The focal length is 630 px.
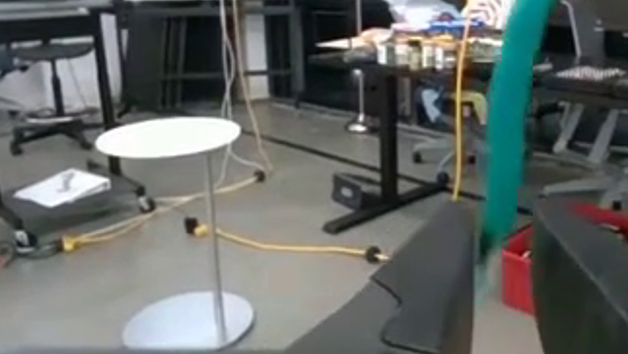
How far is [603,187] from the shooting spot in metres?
2.787

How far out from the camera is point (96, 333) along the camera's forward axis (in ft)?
7.124

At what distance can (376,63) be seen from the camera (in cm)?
232.1

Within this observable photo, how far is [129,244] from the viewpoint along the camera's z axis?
2.835m

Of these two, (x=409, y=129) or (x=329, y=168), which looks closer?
(x=329, y=168)

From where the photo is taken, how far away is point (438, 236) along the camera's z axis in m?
0.087

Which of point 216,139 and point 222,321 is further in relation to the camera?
point 222,321

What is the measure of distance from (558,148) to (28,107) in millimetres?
3369

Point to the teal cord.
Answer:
(531, 0)

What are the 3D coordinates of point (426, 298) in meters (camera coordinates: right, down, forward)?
(0.013, 0.013, 0.070)

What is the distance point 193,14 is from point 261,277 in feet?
8.786

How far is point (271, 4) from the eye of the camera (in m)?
4.865

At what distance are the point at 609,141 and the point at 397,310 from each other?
2.812 m

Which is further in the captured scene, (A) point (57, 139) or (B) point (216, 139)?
(A) point (57, 139)

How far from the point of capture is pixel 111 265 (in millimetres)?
2640

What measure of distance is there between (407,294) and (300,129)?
449.3 centimetres

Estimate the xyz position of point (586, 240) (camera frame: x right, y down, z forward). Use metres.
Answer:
(0.037, 0.009, 0.082)

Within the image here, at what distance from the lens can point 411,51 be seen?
2.231 metres
